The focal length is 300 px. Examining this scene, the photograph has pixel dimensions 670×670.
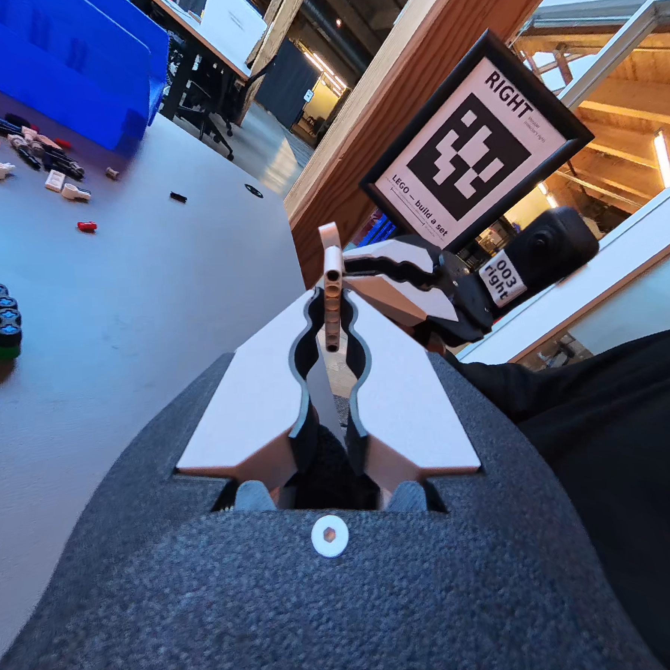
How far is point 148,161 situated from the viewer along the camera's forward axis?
0.335m

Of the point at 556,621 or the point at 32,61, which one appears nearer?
the point at 556,621

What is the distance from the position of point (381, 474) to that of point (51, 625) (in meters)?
0.059

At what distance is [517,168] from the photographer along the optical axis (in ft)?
1.695

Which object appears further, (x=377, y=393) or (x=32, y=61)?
(x=32, y=61)

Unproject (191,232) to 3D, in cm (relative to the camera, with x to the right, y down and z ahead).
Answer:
(-14.2, -10.2, 29.5)

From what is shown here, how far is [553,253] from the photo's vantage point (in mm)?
208

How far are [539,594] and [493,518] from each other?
0.013 m

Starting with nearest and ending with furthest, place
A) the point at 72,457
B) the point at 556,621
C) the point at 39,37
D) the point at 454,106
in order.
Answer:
the point at 556,621
the point at 72,457
the point at 39,37
the point at 454,106

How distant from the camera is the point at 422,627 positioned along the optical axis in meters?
0.042

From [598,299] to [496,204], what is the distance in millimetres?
1235

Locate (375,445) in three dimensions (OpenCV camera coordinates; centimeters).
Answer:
(0.9, 2.5, 7.0)

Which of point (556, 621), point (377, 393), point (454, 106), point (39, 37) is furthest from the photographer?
point (454, 106)

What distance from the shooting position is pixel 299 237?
810 mm

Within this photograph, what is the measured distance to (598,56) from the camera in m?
1.698

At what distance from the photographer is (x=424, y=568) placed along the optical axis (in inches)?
1.86

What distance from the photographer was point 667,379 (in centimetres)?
30.0

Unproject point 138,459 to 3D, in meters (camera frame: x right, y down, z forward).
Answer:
(-0.042, 0.027, 0.066)

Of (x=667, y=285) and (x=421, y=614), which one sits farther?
(x=667, y=285)

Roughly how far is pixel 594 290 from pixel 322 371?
1646 mm

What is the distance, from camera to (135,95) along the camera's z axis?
269mm

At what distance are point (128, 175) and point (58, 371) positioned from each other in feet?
0.794

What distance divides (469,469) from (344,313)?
0.249ft
